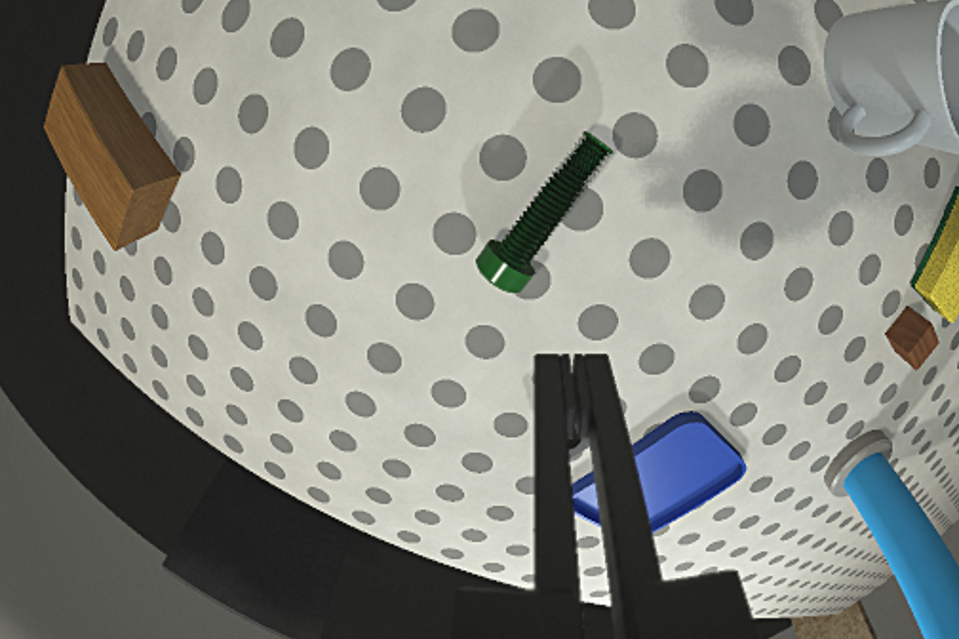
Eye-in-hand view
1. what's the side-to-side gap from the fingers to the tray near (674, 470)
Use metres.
right by 0.11 metres
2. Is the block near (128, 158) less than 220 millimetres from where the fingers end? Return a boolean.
false
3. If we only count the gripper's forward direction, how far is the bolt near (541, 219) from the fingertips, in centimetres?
11 centimetres
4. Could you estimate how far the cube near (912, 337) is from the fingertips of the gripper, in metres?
0.33 metres
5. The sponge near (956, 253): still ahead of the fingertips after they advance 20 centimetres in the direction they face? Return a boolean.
false
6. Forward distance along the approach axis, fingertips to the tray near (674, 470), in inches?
5 inches
